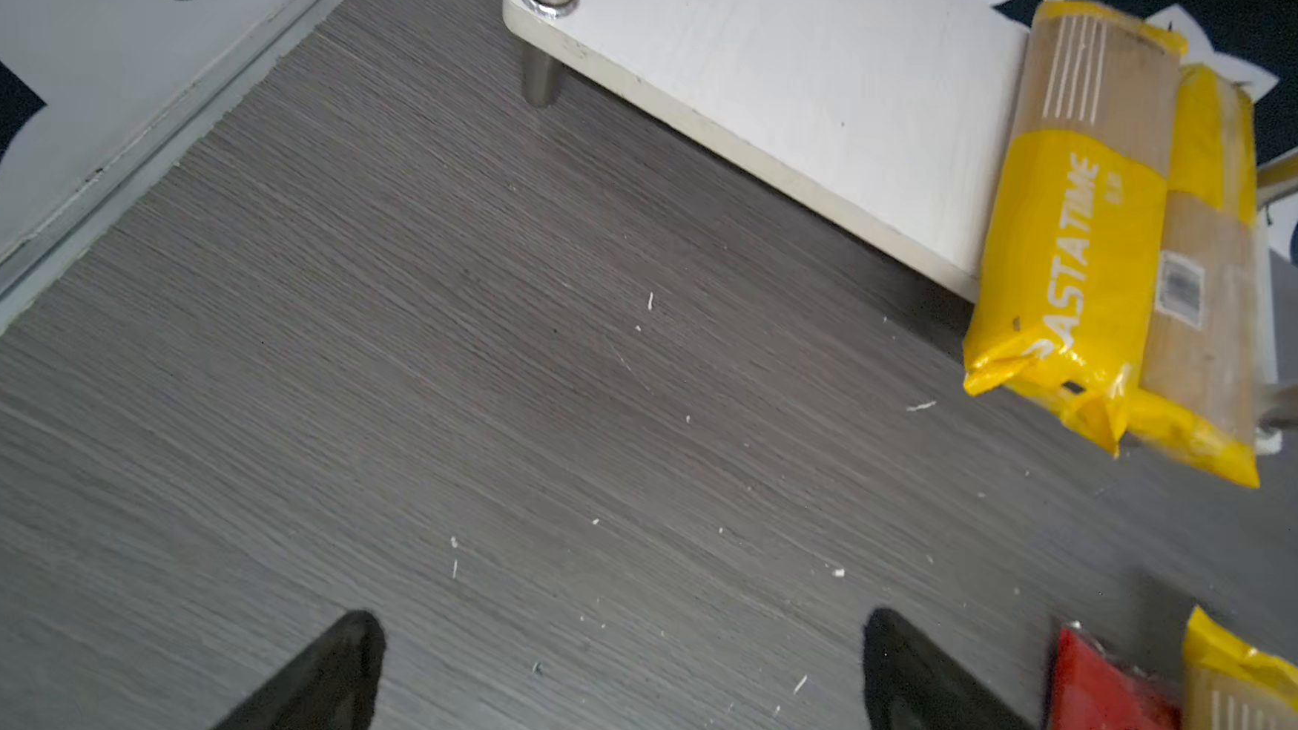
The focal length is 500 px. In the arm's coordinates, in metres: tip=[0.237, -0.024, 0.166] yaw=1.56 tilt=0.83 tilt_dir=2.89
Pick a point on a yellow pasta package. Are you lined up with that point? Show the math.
Yellow pasta package: pixel (1054, 341)
Spot straight below the gripper: (528, 583)
Offset right in the picture ≈ 0.225 m
Offset up in the picture ≈ 0.097 m
Picture right, in the arm's axes = (cos(yaw), sin(yaw)) = (cos(1.56), sin(1.56)) = (0.011, 1.000)
Picture up, in the arm's axes = (-sin(yaw), cos(yaw)) = (-1.000, 0.011)
Move = offset right × picture right + offset up × picture up = 0.225 × (0.011, 1.000) + 0.097 × (-1.000, 0.011) = (-0.095, 0.226) m
Target = tip + move = (0.237, -0.024) + (-0.095, 0.226) = (0.142, 0.202) m
Distance to move = √((-0.095)² + 0.226²) = 0.245 m
Lined up (within 0.02 m)? 0.245 ≥ 0.02, so no
